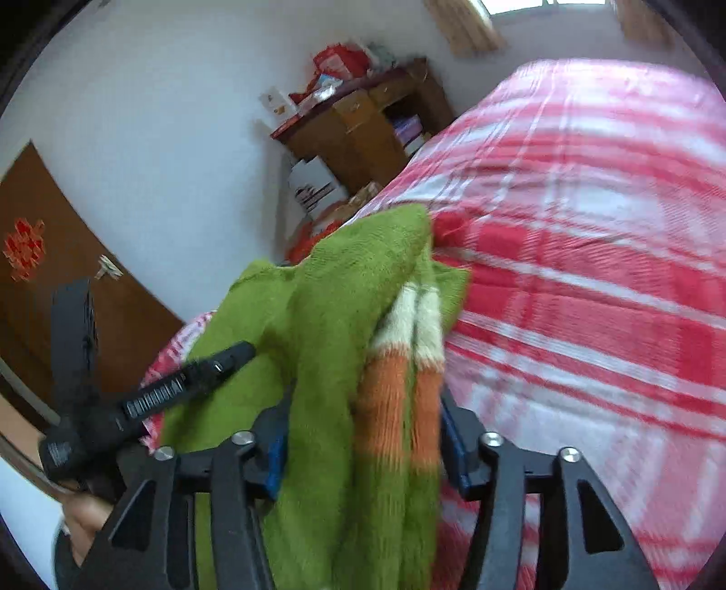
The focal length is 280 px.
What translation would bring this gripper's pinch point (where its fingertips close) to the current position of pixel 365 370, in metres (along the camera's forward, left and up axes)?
(-0.035, 0.001, 0.017)

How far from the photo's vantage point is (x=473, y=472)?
6.5cm

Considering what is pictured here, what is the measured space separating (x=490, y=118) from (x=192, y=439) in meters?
0.496

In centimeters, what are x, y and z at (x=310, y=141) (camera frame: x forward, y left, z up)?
(136.9, 31.6, 98.1)

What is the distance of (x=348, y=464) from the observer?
0.079 meters

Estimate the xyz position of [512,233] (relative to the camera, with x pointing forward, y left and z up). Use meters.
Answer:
(0.146, -0.088, 0.047)

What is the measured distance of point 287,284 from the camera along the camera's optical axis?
0.719 feet

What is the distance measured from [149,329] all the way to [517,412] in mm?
1626

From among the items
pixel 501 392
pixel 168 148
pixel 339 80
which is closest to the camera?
pixel 501 392

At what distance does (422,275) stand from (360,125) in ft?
4.761

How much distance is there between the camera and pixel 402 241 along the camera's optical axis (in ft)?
0.375

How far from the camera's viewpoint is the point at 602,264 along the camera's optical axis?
10.1 centimetres

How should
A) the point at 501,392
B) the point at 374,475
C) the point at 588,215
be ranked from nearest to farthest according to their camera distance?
the point at 374,475
the point at 501,392
the point at 588,215

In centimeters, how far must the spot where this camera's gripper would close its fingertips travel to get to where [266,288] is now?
13.8

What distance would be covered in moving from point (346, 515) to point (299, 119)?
1.633m

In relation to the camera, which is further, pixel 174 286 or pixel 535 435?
pixel 174 286

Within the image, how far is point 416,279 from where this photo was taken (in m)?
0.117

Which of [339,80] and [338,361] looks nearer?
[338,361]

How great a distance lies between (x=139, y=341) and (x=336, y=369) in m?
1.610

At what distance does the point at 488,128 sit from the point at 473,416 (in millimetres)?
356

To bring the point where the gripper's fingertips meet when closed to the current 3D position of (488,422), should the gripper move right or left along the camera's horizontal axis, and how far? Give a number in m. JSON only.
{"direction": "right", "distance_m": 0.046}

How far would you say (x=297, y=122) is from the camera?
126.9cm

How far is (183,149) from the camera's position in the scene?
3.709ft

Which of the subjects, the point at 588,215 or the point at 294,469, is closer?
the point at 294,469

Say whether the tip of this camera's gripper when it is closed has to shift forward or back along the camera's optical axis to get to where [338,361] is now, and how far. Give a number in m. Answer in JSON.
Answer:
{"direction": "back", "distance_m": 0.039}

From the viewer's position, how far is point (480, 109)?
1.245 feet

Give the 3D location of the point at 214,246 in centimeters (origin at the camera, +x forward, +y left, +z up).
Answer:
(141.0, 86.8, 37.8)
